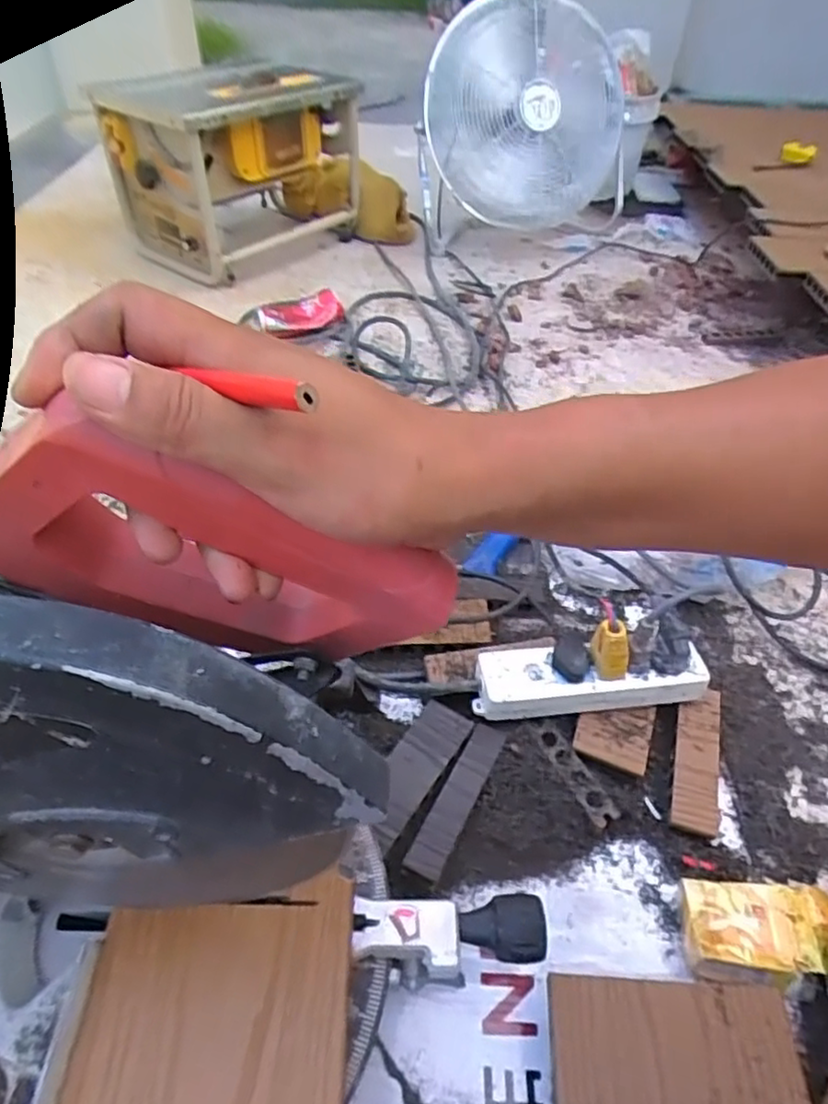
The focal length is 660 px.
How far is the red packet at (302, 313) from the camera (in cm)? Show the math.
Edges: (262, 327), (342, 305)
Real span ≈ 13.4 cm
Span in the image = √((342 − 262)² + (327 − 305)²) = 83 px
Depth = focal length × real span ÷ span in the image = 660 × 13.4 ÷ 83 = 106.6 cm
